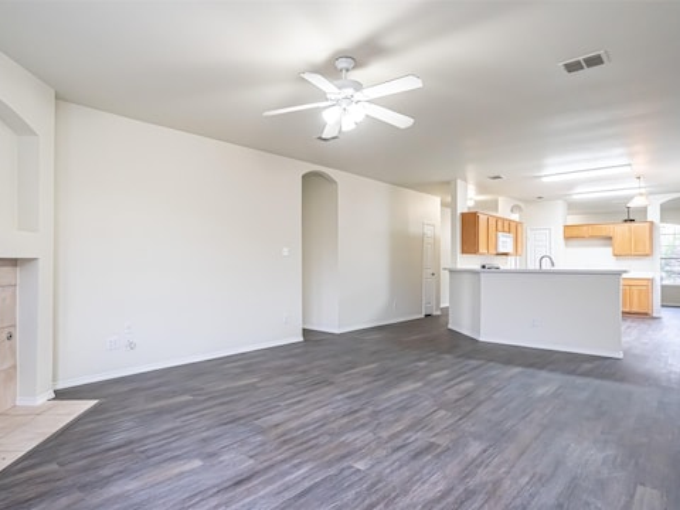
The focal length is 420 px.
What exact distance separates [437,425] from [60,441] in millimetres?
2594

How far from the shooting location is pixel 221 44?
9.00ft

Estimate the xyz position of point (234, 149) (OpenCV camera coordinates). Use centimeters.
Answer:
(-135, -133, 517)

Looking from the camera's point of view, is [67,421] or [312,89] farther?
[312,89]

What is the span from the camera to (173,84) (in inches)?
132

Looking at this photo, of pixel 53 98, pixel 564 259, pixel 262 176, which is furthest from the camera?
pixel 564 259

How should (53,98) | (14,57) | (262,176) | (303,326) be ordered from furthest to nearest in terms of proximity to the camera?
(303,326), (262,176), (53,98), (14,57)

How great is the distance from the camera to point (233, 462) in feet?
7.99

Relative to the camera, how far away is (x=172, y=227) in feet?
14.8

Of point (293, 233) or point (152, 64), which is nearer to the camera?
point (152, 64)

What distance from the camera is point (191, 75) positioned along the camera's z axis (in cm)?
321

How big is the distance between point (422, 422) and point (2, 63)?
402 cm

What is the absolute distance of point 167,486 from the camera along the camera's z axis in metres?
2.15

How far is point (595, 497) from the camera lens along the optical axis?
2.25 m

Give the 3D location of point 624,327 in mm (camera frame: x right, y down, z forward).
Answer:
(5086, 1318, 7991)

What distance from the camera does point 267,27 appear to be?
2.56 metres

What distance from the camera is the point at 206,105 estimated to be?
3819 millimetres

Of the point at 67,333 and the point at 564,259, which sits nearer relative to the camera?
the point at 67,333

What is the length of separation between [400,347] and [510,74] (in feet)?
11.9

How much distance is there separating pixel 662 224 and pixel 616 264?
229 centimetres

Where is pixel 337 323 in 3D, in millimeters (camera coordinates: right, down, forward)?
(-59, 1124, 6836)

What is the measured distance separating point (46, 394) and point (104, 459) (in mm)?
1370

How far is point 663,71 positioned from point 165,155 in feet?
14.7
